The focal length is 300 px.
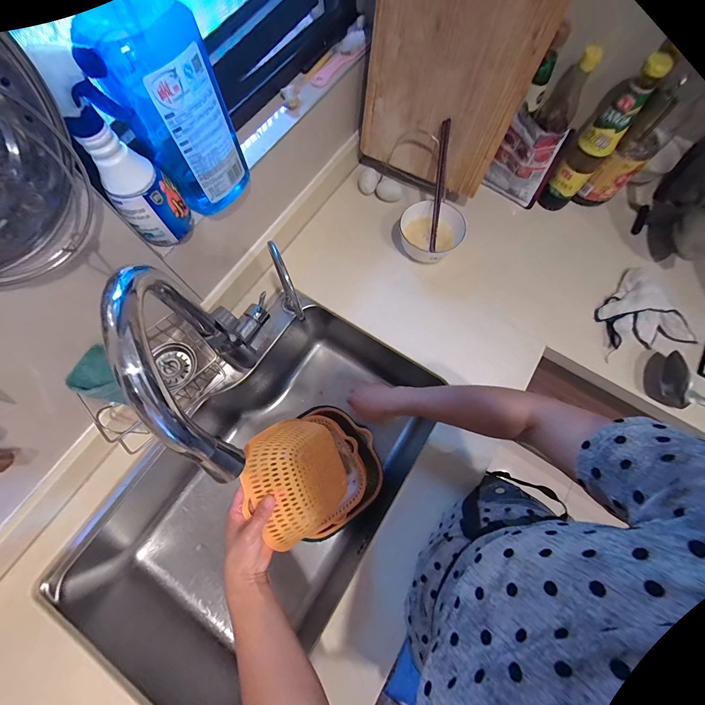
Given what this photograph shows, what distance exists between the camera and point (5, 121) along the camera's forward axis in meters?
0.240

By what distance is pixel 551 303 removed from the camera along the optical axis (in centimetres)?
74.1

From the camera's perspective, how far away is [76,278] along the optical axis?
1.165ft

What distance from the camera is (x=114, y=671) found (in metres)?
0.450

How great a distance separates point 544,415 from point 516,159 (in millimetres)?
553

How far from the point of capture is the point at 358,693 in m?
0.426

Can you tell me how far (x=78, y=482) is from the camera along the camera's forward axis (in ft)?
1.687

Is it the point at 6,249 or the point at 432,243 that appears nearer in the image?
the point at 6,249

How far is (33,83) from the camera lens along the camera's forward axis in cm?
24.1

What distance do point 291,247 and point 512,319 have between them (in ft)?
1.586

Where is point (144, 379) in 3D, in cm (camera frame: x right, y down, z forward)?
(-16.2, 2.1, 23.4)

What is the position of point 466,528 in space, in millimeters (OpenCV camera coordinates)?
(153, 236, 404)

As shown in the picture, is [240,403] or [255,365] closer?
[255,365]

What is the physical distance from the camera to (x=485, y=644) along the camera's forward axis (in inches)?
8.59

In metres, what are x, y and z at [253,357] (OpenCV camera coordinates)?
(-0.198, 0.011, 0.599)

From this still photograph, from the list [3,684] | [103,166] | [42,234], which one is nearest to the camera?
[42,234]

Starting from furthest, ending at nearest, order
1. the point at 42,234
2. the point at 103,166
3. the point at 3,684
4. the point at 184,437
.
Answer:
the point at 3,684, the point at 103,166, the point at 42,234, the point at 184,437

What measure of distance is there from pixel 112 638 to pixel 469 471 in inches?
26.68

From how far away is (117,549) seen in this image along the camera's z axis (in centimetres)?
62.1

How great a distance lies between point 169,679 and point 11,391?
0.566 metres

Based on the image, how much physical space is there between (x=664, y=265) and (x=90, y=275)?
102.3 centimetres

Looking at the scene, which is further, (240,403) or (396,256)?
(240,403)

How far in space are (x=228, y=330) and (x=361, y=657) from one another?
0.533 meters
